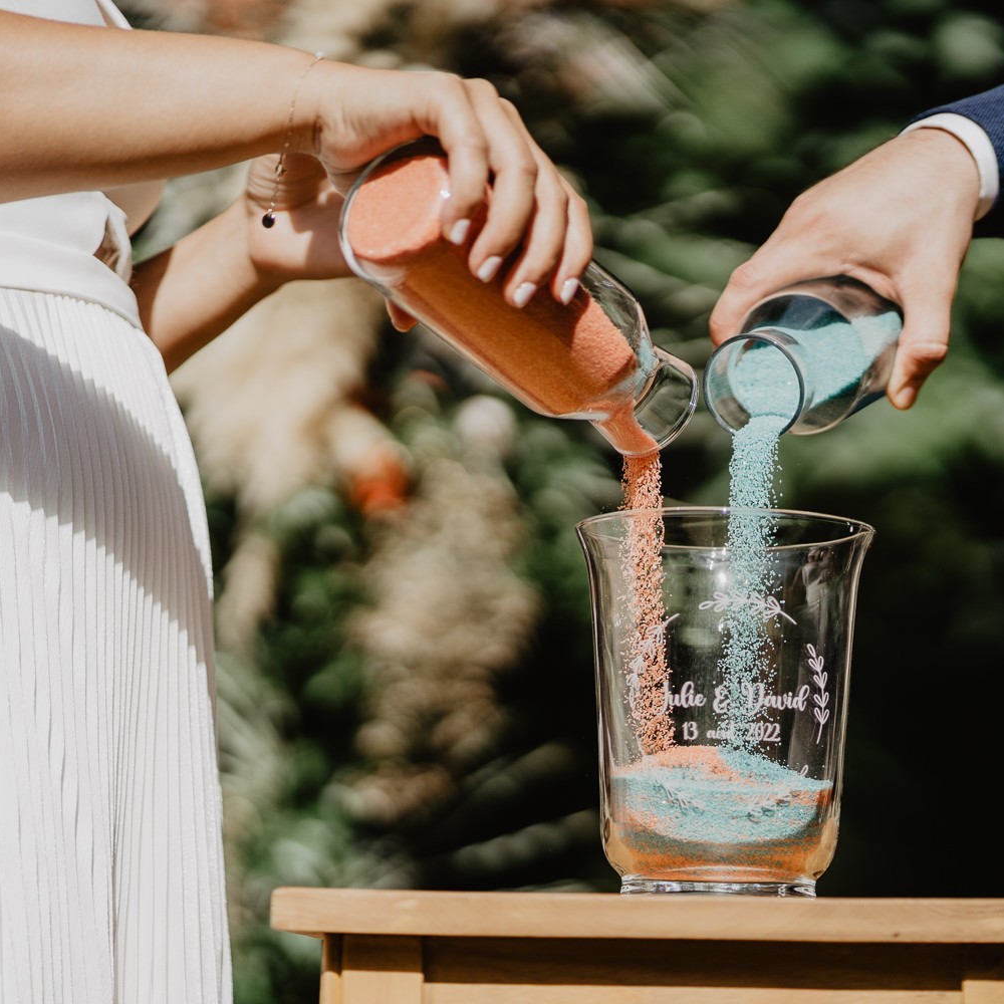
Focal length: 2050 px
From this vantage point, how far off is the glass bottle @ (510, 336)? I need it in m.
Roughly 0.96 m
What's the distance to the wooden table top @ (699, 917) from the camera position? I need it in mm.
Roughly 876 mm
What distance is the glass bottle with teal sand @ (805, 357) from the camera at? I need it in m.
Roughly 1.08 m
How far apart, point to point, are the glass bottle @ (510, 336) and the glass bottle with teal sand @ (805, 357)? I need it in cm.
Roughly 18 cm
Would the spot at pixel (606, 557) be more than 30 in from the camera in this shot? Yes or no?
Yes
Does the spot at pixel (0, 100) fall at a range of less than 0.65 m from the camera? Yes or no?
No
